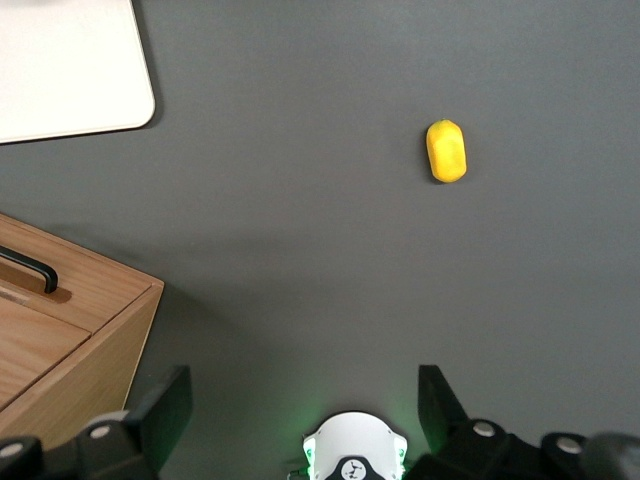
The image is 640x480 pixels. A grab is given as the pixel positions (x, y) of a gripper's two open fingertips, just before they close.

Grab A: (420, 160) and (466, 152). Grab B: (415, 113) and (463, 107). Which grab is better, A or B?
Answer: A

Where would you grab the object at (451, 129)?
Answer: [[420, 156], [466, 145]]

